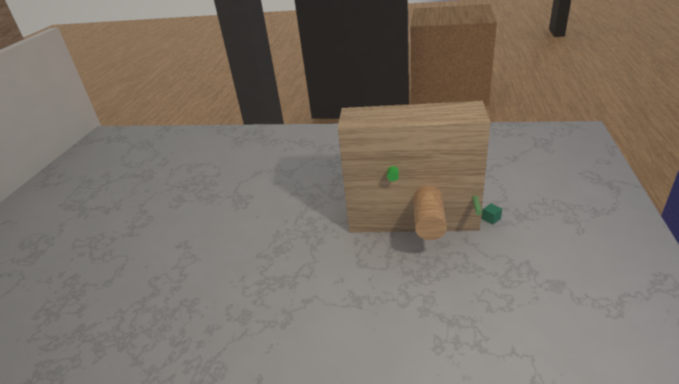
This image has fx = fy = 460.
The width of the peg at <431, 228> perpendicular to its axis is 1.5 inches.
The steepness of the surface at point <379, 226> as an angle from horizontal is 90 deg.
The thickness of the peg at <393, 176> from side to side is 0.6 inches.
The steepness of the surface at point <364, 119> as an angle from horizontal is 0 deg.
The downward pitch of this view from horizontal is 35 deg.
